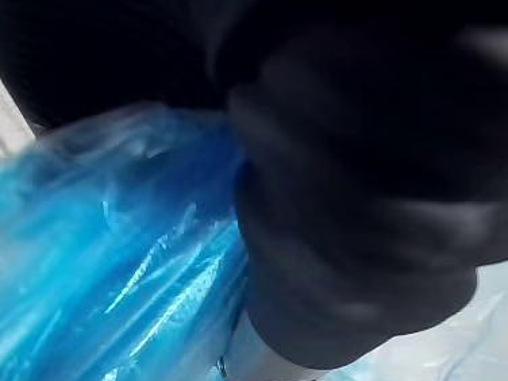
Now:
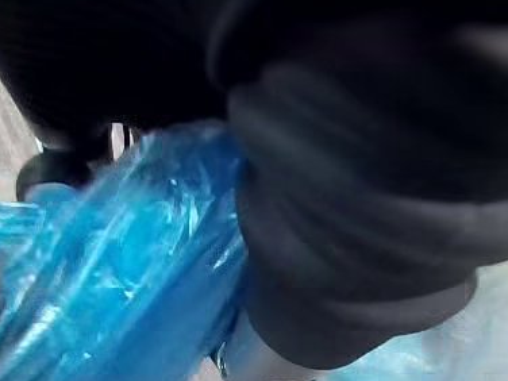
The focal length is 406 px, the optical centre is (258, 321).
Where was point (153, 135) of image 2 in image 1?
moved
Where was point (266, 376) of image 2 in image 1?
on the gripper
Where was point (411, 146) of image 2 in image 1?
on the gripper
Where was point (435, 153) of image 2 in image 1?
on the gripper
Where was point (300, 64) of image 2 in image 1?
on the gripper
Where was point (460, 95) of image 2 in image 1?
on the gripper
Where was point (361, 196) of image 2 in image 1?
on the gripper
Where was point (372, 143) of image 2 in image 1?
on the gripper
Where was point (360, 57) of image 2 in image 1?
on the gripper
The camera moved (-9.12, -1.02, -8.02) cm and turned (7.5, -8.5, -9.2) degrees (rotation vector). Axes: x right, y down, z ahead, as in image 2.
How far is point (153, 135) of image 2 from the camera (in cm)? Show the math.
In image 1: it moved, so can't triangulate
Depth: about 8.4 cm
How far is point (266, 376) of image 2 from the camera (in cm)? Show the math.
In image 1: it moves with the camera, so can't triangulate
Depth: about 10.0 cm
